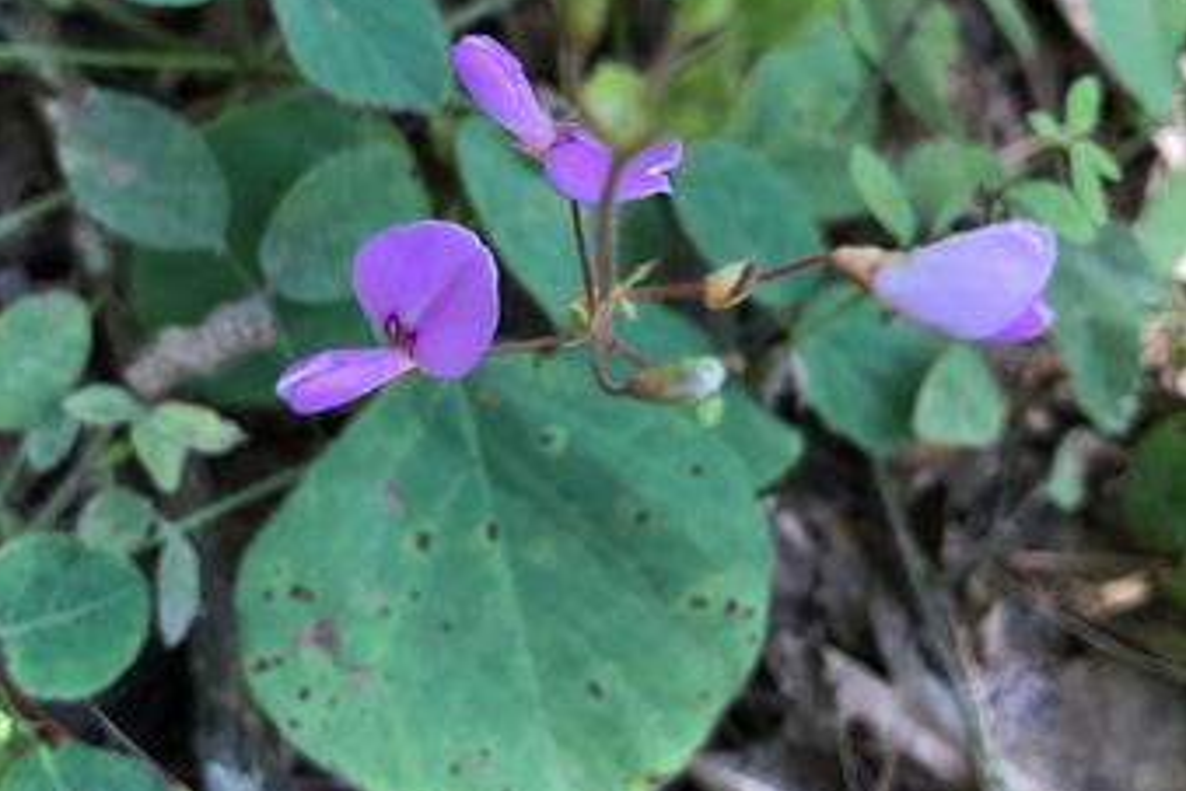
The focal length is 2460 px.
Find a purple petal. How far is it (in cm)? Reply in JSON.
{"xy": [974, 281], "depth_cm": 17.6}
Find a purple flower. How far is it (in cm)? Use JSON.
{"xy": [554, 138], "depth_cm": 18.7}
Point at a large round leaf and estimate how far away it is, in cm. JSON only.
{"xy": [505, 600], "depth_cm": 23.2}
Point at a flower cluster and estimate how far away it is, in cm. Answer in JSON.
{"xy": [582, 169], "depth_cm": 18.3}
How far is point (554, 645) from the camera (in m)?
0.231
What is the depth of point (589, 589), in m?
0.235
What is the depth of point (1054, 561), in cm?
27.9
